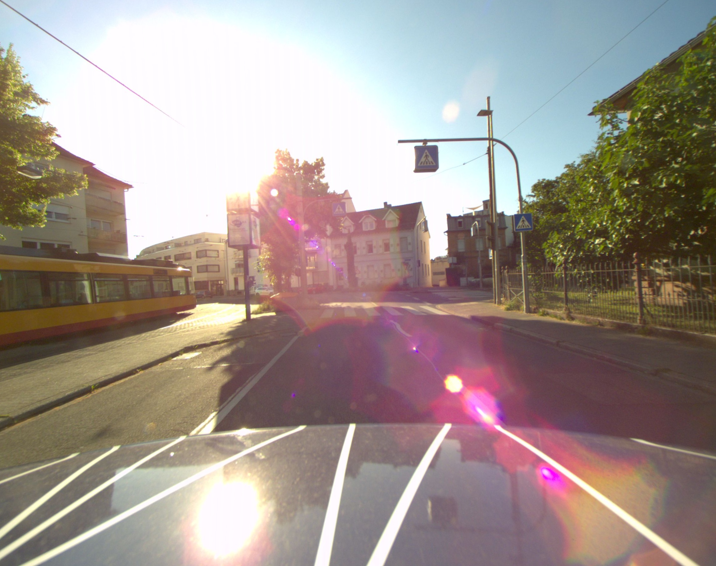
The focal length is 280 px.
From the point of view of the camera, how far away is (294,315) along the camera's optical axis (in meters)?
13.8

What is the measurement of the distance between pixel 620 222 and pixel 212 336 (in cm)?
1134

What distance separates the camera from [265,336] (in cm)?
876

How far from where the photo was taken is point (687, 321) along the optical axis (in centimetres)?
674

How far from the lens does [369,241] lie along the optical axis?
4200 cm

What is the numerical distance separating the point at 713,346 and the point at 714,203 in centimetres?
233

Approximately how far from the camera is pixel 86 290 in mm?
10950

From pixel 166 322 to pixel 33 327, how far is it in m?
5.85

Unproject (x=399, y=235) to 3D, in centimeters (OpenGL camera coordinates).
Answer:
(581, 676, -4019)

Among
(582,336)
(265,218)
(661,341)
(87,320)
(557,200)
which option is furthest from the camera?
(557,200)

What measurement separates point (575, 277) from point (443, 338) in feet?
13.8

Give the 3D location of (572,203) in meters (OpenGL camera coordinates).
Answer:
(6.75, 2.49, -9.01)

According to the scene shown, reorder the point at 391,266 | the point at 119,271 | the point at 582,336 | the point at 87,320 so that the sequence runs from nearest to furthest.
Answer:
the point at 582,336
the point at 87,320
the point at 119,271
the point at 391,266

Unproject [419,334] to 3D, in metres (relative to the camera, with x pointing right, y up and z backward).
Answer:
(1.81, -1.53, -8.41)

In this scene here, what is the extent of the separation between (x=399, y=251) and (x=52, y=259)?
114 ft

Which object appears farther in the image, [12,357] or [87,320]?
[87,320]

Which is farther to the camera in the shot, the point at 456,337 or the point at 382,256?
the point at 382,256

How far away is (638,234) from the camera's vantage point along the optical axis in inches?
243

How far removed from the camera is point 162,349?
24.4 feet

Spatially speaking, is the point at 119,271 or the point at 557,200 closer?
the point at 119,271

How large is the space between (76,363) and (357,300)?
16290 millimetres

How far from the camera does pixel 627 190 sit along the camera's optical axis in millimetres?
6132

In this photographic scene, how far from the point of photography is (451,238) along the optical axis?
41.3 metres
